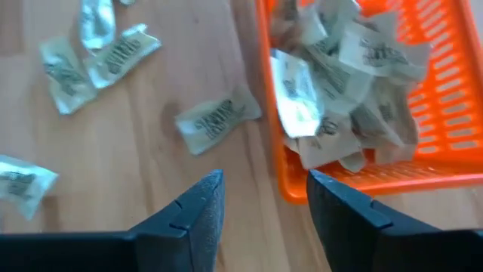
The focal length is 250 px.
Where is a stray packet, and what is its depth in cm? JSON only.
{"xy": [27, 180], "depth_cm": 18.8}
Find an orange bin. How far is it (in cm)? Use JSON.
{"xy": [445, 166], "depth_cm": 14.2}
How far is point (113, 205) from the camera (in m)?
0.19
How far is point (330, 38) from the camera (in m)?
0.16
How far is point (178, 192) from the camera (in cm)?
18.4
